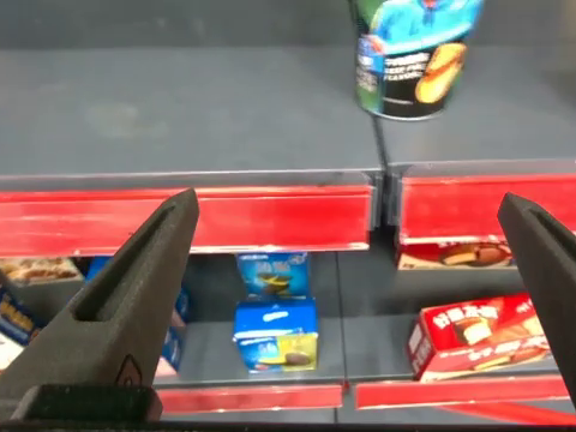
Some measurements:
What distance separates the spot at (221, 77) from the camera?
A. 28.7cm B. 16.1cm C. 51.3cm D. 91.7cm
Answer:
A
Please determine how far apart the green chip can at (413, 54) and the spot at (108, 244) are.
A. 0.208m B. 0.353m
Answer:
A
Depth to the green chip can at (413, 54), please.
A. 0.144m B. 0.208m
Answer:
B
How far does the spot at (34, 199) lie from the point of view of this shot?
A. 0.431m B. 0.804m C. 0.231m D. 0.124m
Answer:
C
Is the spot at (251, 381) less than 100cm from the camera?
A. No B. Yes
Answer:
B
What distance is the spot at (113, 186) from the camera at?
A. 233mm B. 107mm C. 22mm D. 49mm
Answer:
A
